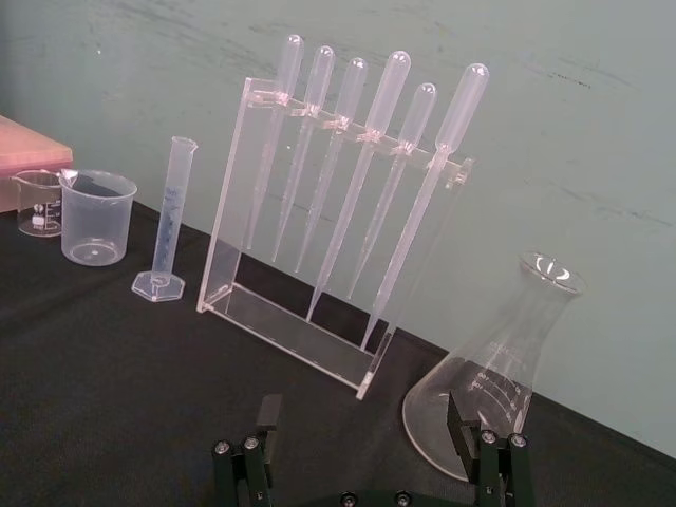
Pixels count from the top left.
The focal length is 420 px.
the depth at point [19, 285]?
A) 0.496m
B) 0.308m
B
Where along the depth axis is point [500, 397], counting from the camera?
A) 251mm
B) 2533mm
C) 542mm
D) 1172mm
A
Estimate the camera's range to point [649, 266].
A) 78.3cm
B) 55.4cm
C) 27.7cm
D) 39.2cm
B
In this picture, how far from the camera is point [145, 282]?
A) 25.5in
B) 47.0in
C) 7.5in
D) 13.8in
D
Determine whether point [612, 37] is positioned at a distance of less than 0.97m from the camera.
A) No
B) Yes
B
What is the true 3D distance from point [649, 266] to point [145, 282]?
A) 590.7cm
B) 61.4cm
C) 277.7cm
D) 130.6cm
B
